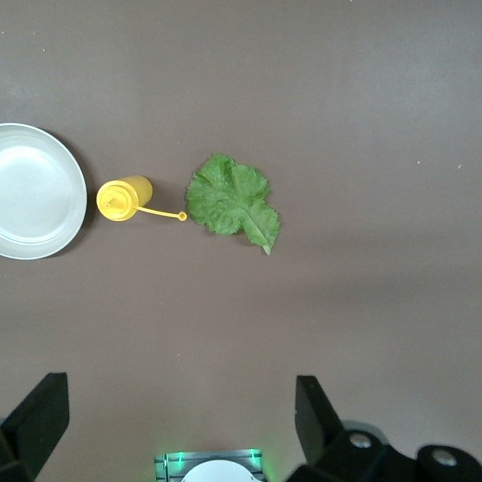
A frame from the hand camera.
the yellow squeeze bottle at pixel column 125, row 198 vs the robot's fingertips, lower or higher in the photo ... Higher.
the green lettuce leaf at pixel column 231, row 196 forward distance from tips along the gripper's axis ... 42.7 cm.
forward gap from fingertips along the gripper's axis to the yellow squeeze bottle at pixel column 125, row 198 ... 28.6 cm.
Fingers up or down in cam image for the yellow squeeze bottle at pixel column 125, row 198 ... Up.
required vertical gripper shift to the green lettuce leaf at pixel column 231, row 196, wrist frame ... Up: 8.0 cm.
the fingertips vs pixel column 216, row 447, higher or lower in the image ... Higher.
